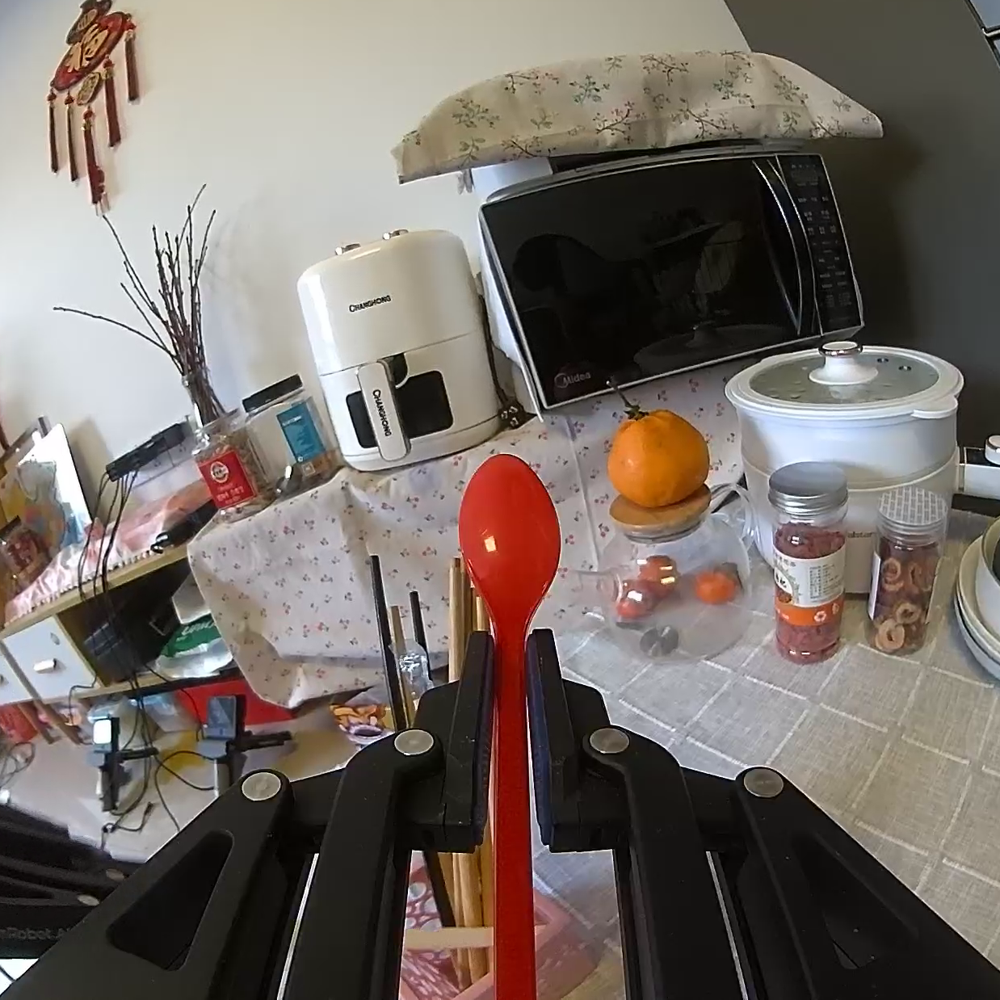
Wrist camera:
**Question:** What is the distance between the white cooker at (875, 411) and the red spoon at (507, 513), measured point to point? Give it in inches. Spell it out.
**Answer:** Twelve inches

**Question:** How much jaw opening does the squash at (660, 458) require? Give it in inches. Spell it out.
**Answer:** Three inches

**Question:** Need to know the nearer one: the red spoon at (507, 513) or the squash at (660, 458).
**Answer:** The red spoon

